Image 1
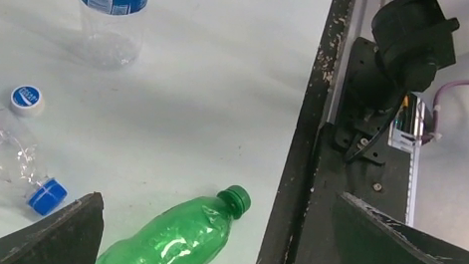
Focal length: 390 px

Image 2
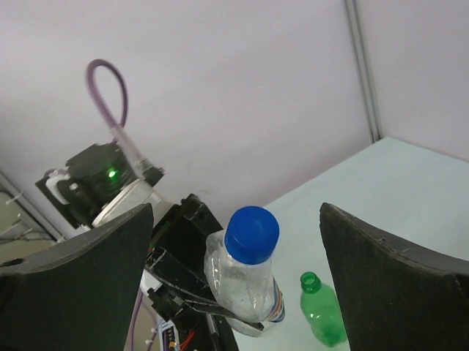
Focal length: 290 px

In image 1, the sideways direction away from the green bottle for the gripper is right.
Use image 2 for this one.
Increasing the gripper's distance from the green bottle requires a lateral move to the left.
